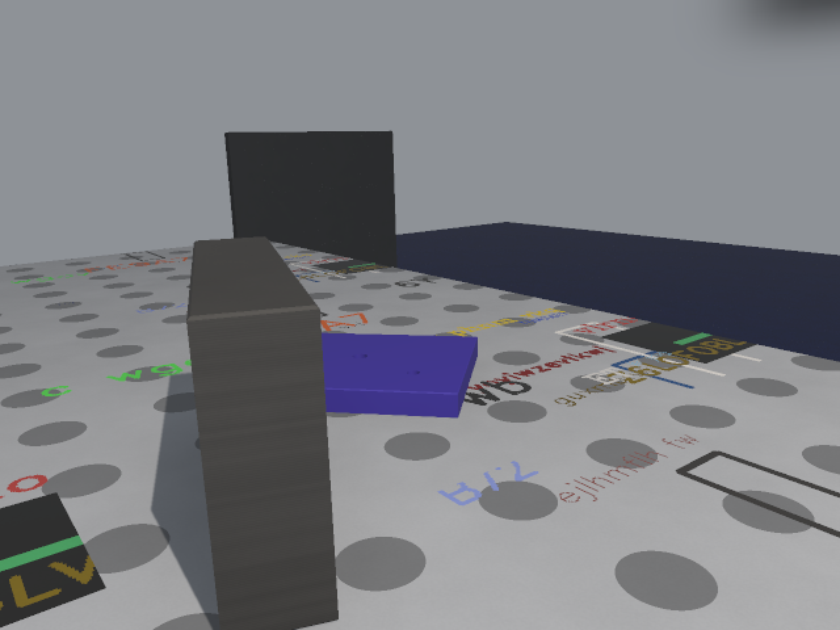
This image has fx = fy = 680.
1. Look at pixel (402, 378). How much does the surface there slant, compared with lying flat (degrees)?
1
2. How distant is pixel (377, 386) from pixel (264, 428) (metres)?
0.144
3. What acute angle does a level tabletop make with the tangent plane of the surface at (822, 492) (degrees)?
0
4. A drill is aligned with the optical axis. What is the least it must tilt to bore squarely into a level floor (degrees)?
76
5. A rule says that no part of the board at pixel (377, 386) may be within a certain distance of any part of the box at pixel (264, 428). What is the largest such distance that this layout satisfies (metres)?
0.015
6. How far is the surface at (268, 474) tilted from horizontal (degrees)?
90
